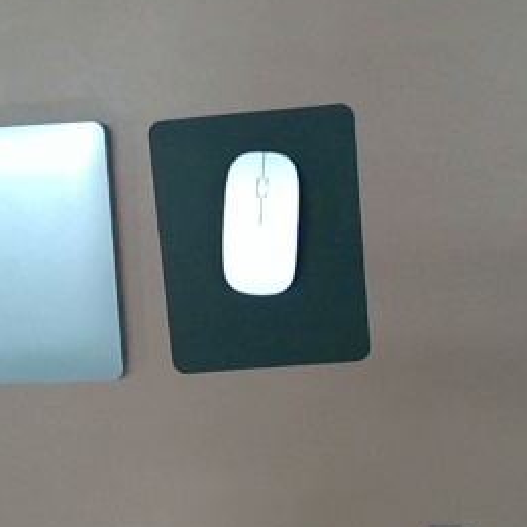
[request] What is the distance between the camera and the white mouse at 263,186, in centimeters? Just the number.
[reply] 61.6
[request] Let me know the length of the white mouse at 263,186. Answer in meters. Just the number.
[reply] 0.113
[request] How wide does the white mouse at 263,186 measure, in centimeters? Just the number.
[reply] 5.9
